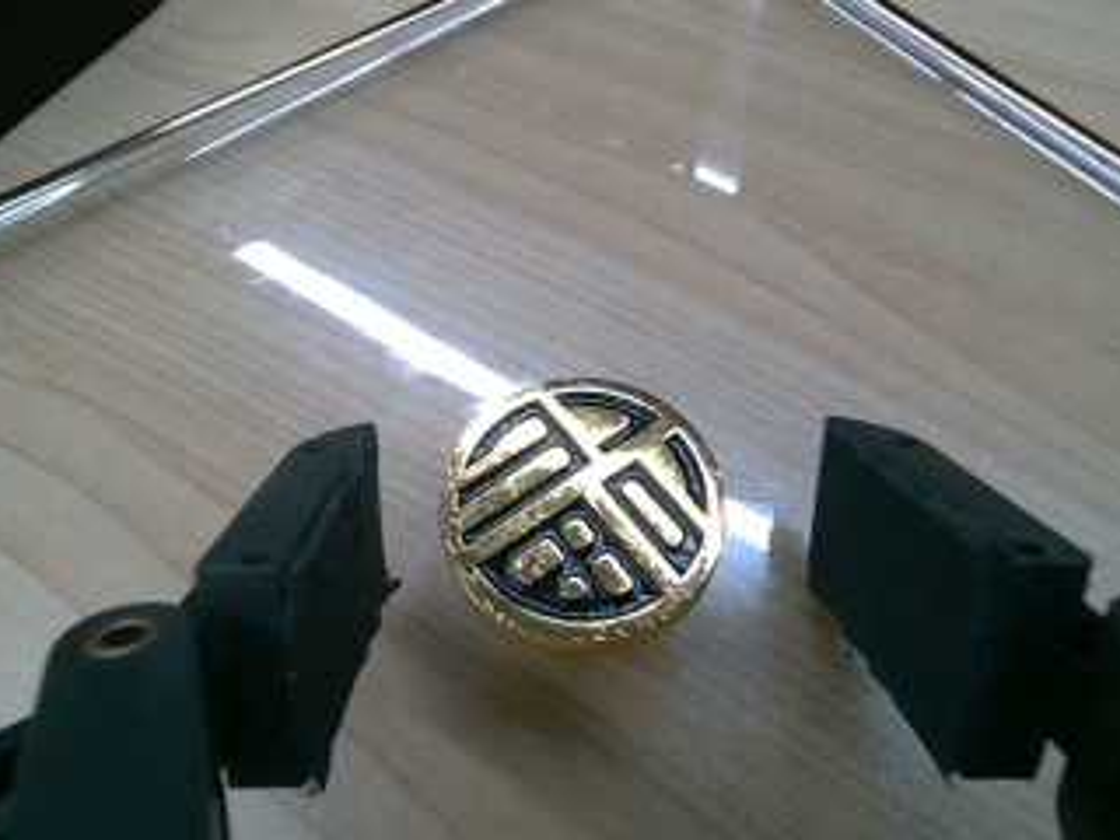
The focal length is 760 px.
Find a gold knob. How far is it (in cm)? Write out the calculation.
Location: (589, 516)
Endpoints: (439, 512), (722, 512)
Size in the image = 722 − 439 = 283 px
Physical size ≈ 3.7 cm
Depth = focal length × physical size / size in the image = 760 × 3.7 / 283 = 9.9 cm
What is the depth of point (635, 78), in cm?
16.6
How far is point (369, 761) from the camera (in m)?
0.10
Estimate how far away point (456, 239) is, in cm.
14.7
